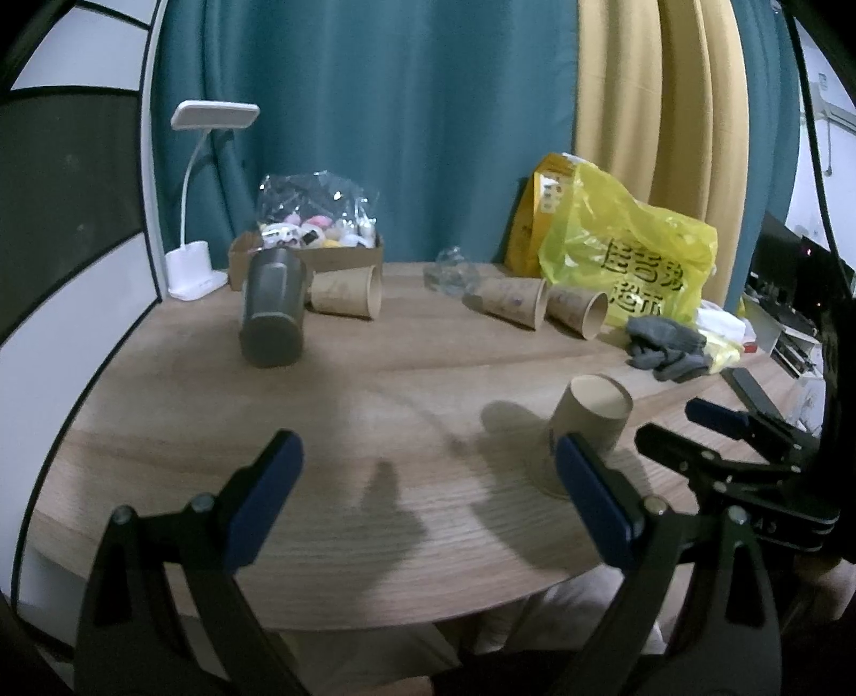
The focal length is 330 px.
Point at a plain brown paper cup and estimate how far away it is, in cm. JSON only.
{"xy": [518, 300], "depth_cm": 42.2}
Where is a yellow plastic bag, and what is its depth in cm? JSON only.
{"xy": [652, 257], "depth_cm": 44.1}
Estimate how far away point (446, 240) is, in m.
0.639
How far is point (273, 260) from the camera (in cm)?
36.1
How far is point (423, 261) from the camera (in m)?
0.662
